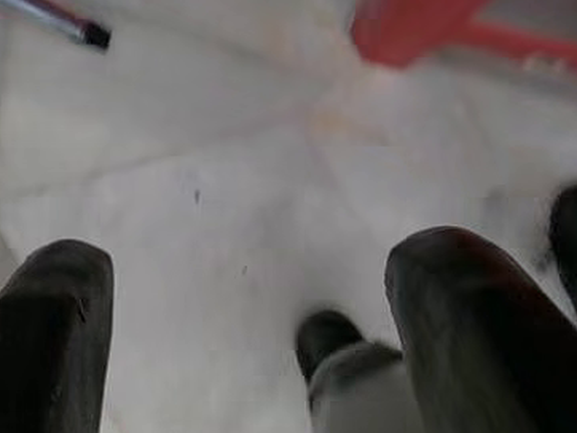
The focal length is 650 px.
Query: The marble floor at x=169, y=128 — depth? Use inches. Just the number.
Result: 24.5
Query: So how far away from us is pixel x=266, y=239 in this picture? Use inches. Just the number.
Result: 24.9
Query: Estimate the distance between the camera and pixel x=459, y=150. Use inches. Just the number.
Result: 25.1
Query: How much distance separates the camera from pixel x=3, y=29? Use inches. Just the number.
Result: 24.1
Query: Along the viewing direction, how far away is pixel x=239, y=269? Use inches. Just the number.
Result: 24.9
